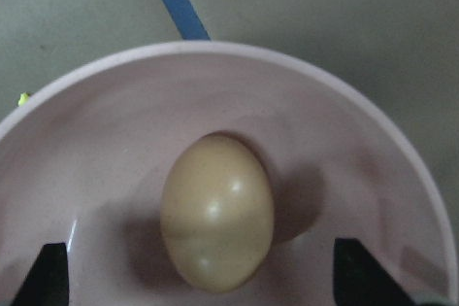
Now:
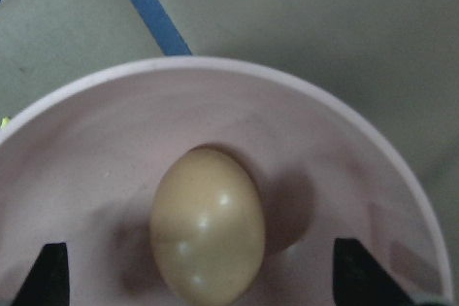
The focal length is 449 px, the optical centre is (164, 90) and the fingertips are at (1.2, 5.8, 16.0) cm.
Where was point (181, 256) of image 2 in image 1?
[190, 240]
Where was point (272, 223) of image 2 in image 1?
[280, 213]
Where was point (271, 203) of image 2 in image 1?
[280, 193]
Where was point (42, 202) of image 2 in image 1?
[56, 178]
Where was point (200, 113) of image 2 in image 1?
[217, 99]
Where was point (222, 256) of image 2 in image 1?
[231, 240]
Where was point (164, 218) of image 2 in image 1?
[175, 201]
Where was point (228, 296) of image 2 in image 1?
[234, 280]
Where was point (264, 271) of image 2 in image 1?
[270, 259]
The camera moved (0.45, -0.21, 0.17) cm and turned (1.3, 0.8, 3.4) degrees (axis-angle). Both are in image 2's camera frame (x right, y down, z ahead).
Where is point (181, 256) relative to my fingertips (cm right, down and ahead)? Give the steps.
In image 1: (190, 240)
Lens distortion: small
Corrected for the turn = (190, 240) rotated by (-1.3, -0.8, -3.4) degrees = (193, 250)
Shift in x = 193 - 181 = 12 px
Pixels from centre = 193 - 164 = 29 px
Depth = (focal length * move right - pixels from centre * move ahead) / shift = (449 * 0.45 - 29 * 0.17) / 12 = (202.05 - 4.93) / 12 = 197.12 / 12 = 16.4 cm
Right of the camera = (x - centre x) * depth / focal length = (181 - 164) * 16.4 / 449 = 0.6 cm
Down from the camera = (y - centre y) * depth / focal length = (256 - 90) * 16.4 / 449 = 6.1 cm
Offset = (right, down, depth) - fingertips = (0.6, 6.1, 16.4) - (1.2, 5.8, 16.0) = (-0.6, 0.3, 0.4) cm
Between the fingers? yes
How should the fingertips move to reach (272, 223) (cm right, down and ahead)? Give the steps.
In image 1: (280, 213)
Lens distortion: small
Corrected for the turn = (280, 213) rotated by (-1.3, -0.8, -3.4) degrees = (281, 217)
Shift in x = 281 - 272 = 9 px, too small to triangulate
Depth ≈ 18.1 cm
Right of the camera = (x - centre x) * depth / focal length = (272 - 164) * 18.1 / 449 = 4.4 cm
Down from the camera = (y - centre y) * depth / focal length = (223 - 90) * 18.1 / 449 = 5.4 cm
Offset = (right, down, depth) - fingertips = (4.4, 5.4, 18.1) - (1.2, 5.8, 16.0) = (3.2, -0.4, 2.1) cm
Between the fingers? no
